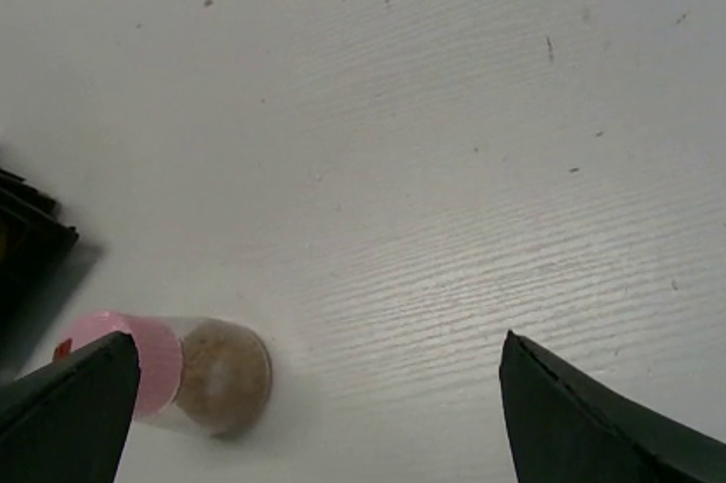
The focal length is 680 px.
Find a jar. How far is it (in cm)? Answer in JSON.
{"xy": [205, 376], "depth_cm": 32.8}
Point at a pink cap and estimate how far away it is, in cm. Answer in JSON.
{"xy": [156, 341], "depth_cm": 29.9}
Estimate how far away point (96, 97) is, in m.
0.470
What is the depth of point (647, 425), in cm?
9.3
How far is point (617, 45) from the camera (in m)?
0.344
